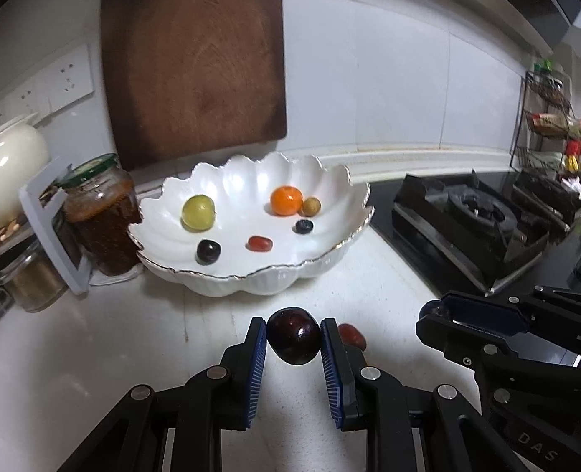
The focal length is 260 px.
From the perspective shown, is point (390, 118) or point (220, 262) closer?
point (220, 262)

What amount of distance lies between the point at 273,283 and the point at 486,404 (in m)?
0.17

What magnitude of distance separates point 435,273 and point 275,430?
0.768 feet

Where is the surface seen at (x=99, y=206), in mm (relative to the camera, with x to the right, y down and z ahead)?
(-213, -39, 229)

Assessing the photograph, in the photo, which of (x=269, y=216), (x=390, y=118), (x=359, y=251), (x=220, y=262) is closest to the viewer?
(x=220, y=262)

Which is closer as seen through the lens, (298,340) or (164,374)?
(298,340)

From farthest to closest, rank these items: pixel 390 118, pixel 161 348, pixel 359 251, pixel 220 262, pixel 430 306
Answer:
pixel 390 118
pixel 359 251
pixel 220 262
pixel 161 348
pixel 430 306

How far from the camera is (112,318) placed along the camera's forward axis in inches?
9.03

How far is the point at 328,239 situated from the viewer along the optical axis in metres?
0.30

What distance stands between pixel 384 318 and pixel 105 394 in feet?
0.91

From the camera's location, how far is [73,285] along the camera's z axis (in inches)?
8.93

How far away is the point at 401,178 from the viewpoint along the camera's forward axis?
473mm

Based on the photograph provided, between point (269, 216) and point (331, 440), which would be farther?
point (269, 216)

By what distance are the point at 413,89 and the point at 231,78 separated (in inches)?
14.47

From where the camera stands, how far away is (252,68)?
12.28 inches

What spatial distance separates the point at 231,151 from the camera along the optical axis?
0.40 metres

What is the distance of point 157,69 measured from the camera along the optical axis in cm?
26.7

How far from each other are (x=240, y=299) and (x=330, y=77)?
1.253 ft

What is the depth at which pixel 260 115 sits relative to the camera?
35.5 cm

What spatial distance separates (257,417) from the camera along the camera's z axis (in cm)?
15.4

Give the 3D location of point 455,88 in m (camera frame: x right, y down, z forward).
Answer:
(0.393, -0.368, 0.449)

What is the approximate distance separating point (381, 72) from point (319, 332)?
48.3 cm

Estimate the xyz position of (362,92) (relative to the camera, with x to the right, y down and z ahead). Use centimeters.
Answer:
(13.2, -26.9, 41.1)
